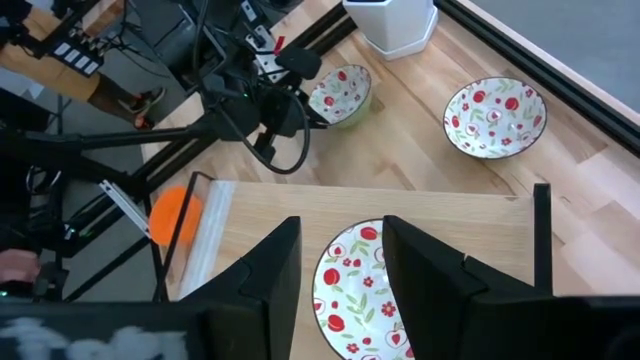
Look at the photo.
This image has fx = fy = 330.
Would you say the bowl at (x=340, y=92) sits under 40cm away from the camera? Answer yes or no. no
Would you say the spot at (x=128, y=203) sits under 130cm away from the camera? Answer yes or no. yes
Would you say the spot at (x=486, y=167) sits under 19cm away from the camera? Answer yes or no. no
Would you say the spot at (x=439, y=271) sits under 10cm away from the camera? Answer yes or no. yes
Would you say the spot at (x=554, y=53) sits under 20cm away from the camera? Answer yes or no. no
